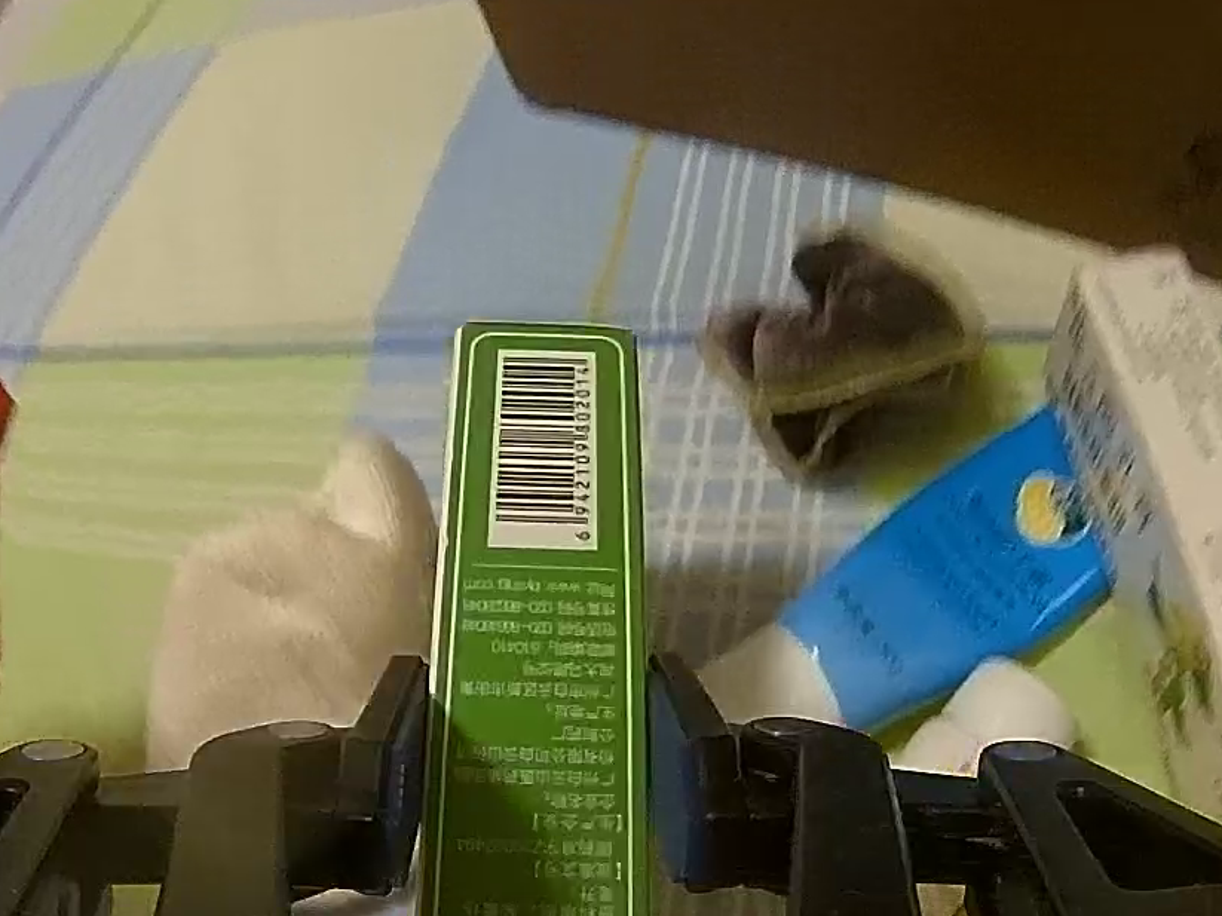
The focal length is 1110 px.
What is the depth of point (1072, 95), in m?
0.231
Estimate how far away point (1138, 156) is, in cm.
23.2
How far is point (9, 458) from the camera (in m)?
0.354
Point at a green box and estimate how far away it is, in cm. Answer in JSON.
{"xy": [533, 824], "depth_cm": 12.4}
